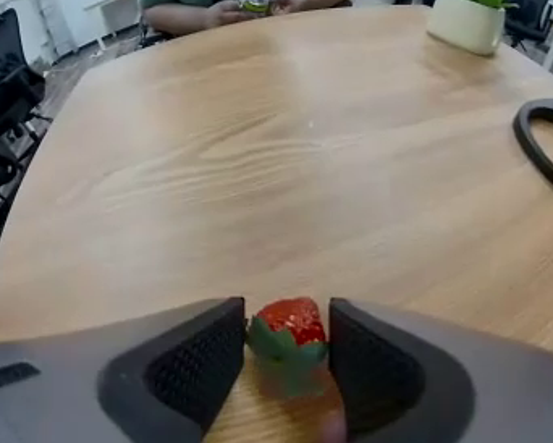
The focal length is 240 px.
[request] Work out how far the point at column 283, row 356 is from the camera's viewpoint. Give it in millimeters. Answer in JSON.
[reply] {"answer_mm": 104}
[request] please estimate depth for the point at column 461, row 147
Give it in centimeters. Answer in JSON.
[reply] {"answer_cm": 16.4}
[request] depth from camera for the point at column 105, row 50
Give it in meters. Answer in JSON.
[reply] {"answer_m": 2.702}
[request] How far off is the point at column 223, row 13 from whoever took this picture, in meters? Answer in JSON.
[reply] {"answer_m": 0.430}
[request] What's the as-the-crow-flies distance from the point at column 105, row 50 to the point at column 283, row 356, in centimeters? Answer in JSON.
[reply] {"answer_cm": 448.9}
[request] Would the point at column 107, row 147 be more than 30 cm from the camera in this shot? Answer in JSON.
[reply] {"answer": false}
